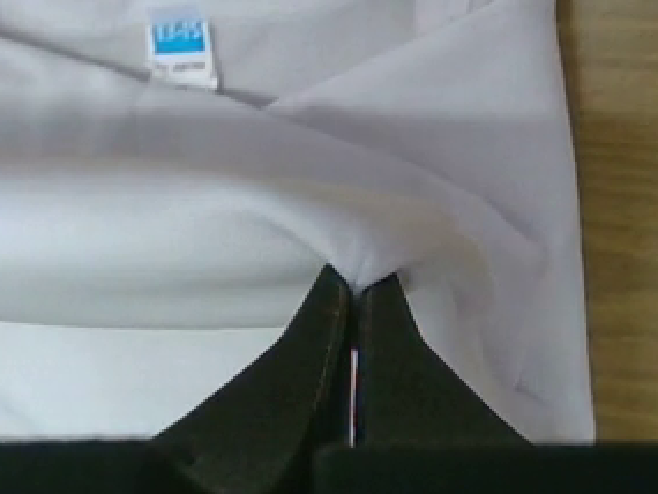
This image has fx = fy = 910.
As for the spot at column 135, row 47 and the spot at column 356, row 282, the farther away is the spot at column 135, row 47.
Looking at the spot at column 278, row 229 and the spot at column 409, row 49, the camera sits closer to the spot at column 278, row 229.
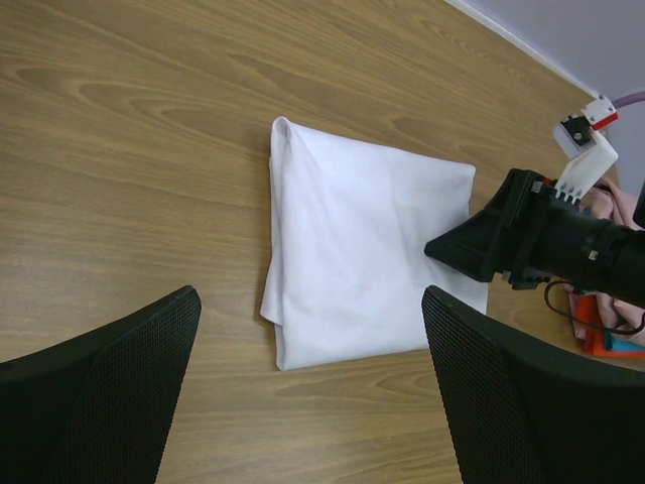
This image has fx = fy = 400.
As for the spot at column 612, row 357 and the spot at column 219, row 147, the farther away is the spot at column 612, row 357.
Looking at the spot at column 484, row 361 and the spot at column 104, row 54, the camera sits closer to the spot at column 484, row 361.
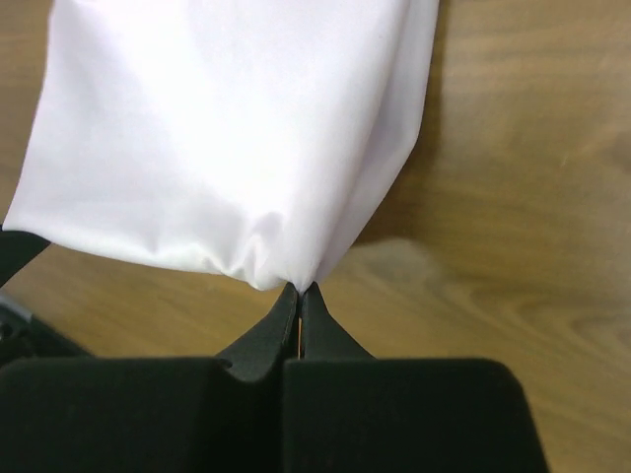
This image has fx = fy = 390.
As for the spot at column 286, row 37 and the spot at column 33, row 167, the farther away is the spot at column 33, row 167.
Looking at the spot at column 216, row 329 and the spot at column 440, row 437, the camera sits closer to the spot at column 440, row 437.
